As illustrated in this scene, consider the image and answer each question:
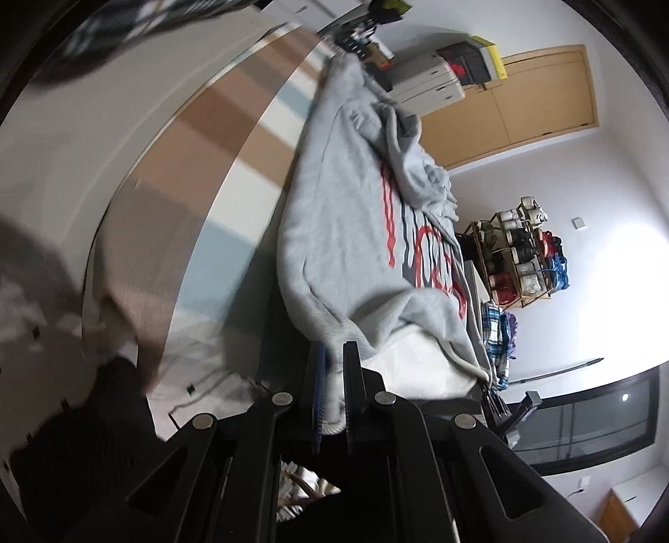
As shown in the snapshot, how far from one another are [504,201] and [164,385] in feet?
7.382

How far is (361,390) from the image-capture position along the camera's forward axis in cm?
9.0

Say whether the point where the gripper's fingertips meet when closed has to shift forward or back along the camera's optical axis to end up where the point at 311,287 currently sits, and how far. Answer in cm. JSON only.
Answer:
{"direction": "forward", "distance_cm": 6.2}

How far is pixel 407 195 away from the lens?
1.211 feet

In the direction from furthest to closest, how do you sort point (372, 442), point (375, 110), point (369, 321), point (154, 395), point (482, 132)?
point (482, 132) → point (375, 110) → point (369, 321) → point (154, 395) → point (372, 442)

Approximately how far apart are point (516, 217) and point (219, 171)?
1.748 m

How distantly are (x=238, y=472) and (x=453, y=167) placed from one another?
8.325ft

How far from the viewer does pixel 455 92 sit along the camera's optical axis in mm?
995

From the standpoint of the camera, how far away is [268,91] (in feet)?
0.656

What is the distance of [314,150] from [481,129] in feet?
7.082

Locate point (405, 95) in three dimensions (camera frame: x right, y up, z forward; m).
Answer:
(0.414, 1.072, 1.102)

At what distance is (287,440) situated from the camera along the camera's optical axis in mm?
68

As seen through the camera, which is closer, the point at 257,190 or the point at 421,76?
the point at 257,190

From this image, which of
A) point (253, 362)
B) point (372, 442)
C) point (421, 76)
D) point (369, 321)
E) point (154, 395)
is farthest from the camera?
point (421, 76)

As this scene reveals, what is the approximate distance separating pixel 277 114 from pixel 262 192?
0.101 m

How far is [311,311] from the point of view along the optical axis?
0.524 ft

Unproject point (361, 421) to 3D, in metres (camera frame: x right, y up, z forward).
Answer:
(0.010, -0.044, 0.076)

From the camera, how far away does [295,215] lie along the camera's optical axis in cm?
18.8

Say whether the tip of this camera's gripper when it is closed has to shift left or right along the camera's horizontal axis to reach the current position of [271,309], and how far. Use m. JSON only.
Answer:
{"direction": "left", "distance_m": 0.040}

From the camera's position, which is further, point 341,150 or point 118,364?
point 341,150

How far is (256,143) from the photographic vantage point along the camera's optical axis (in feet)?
0.588

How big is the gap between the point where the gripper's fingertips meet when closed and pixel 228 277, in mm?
75

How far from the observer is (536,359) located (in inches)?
48.20

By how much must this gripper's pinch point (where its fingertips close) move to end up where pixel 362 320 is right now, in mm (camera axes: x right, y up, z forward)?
(29, 4, 104)

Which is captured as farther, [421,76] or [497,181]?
[497,181]

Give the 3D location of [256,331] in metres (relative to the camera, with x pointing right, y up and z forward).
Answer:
(-0.047, -0.028, 0.156)

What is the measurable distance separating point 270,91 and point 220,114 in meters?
0.087
